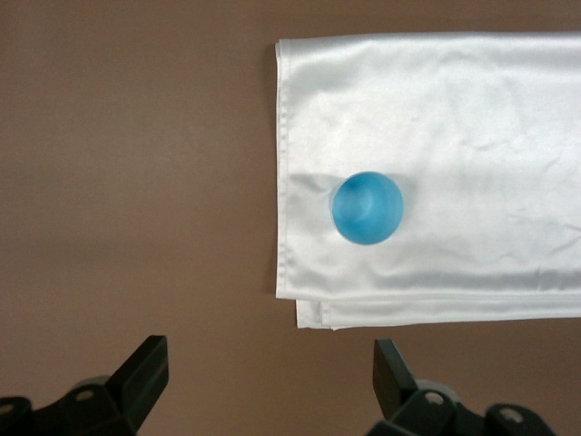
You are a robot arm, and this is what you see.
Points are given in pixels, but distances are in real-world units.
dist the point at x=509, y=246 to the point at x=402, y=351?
Close to 0.197 m.
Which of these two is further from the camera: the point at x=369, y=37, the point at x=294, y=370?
The farther one is the point at x=294, y=370.
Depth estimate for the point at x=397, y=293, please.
Around 0.453 m.
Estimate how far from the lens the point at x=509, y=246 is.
0.452 m from the camera.
